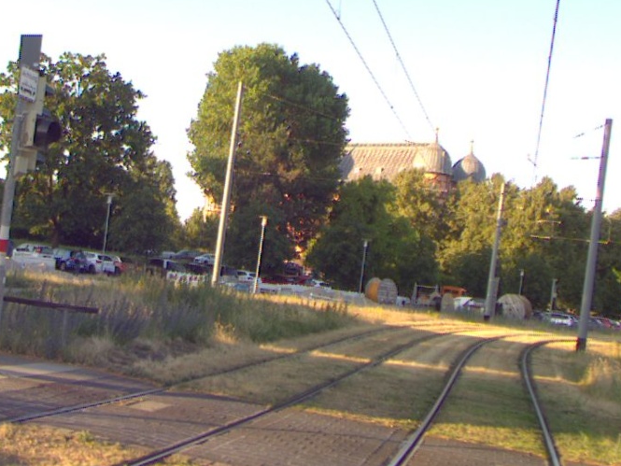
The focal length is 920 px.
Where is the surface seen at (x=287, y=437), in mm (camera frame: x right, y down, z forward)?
(-251, 1924, 9082)

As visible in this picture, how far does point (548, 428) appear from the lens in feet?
45.3

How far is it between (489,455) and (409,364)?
35.3 ft

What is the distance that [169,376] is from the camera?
40.7 ft

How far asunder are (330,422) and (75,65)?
61.6 meters

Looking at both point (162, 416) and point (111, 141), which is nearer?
point (162, 416)

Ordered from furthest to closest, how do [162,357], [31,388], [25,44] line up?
[162,357] > [25,44] > [31,388]

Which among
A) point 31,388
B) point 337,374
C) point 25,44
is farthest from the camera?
point 337,374

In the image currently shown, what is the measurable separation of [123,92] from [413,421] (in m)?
61.3

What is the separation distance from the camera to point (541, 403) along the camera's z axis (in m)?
17.2

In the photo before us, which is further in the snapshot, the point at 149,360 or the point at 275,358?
the point at 275,358

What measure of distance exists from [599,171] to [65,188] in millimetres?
45549

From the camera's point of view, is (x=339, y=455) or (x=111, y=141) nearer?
(x=339, y=455)

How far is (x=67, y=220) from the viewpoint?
222ft

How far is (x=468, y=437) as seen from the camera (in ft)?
37.0

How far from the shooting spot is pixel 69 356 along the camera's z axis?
40.1 feet

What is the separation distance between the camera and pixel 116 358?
42.8ft

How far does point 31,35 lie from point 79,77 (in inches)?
2429

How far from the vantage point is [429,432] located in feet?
37.2

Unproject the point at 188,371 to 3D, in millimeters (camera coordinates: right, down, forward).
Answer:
(-1790, 1926, 13198)

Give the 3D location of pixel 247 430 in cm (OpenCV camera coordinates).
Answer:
(-65, 190, 918)

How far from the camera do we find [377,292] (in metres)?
72.5

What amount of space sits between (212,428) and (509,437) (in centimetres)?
466
